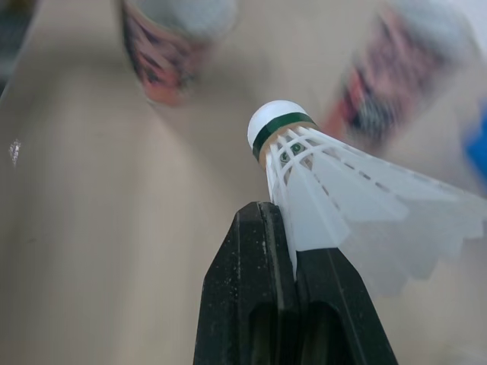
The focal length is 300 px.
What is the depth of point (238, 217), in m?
0.07
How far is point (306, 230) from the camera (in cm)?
7.0
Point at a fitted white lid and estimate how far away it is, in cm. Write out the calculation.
Location: (278, 108)
Endpoints: (247, 133), (295, 103)
Span in the image = sqrt((295 - 247)**2 + (133 - 103)**2) = 57 px
Physical span ~ 2.2 cm
Depth = focal length * physical span / span in the image = 300 * 2.2 / 57 = 11.6 cm
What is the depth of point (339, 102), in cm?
27.6
